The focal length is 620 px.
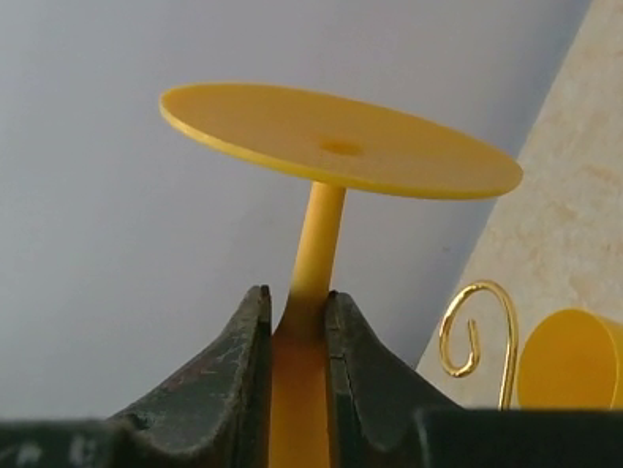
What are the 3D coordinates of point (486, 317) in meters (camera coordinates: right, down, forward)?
(0.208, 0.098, 0.737)

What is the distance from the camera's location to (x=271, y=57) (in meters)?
0.74

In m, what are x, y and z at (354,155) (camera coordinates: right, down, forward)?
(0.008, -0.015, 0.117)

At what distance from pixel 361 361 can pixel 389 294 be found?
0.79 meters

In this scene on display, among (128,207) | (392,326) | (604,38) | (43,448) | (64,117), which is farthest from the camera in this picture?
(392,326)

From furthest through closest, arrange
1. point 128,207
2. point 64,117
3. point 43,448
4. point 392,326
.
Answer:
point 392,326, point 128,207, point 64,117, point 43,448

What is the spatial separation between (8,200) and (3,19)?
0.21 m

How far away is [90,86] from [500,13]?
50.8 centimetres

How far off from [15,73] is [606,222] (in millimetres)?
651

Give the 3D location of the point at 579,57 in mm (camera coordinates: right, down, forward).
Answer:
(313, -206, 706)

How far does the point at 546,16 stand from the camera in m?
0.78

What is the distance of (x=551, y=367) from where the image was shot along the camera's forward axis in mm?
399

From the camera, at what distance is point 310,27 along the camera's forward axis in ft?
2.40

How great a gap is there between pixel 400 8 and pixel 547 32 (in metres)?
0.20

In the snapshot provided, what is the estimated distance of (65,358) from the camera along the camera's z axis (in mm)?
832

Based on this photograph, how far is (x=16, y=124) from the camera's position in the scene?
2.341ft

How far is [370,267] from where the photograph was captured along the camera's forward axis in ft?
2.82

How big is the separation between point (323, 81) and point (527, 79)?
27.3 centimetres

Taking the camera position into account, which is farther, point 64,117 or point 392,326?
point 392,326

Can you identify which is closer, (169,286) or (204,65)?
(204,65)

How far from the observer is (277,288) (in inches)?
33.34

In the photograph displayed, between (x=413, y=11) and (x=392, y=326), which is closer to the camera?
(x=413, y=11)

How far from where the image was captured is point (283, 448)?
119 mm
